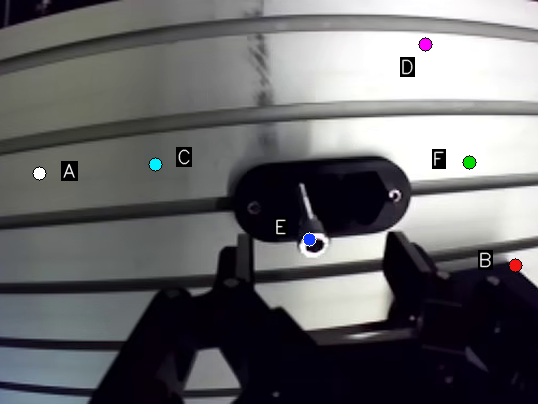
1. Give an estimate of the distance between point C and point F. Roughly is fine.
around 8 in
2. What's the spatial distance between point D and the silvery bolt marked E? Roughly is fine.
around 5 in
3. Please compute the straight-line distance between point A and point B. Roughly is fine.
around 13 in
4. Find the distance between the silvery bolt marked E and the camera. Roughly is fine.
around 7 in
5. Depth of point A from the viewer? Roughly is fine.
around 9 in
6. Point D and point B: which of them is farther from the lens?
point B
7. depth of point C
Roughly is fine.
around 9 in
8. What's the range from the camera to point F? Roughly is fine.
around 10 in
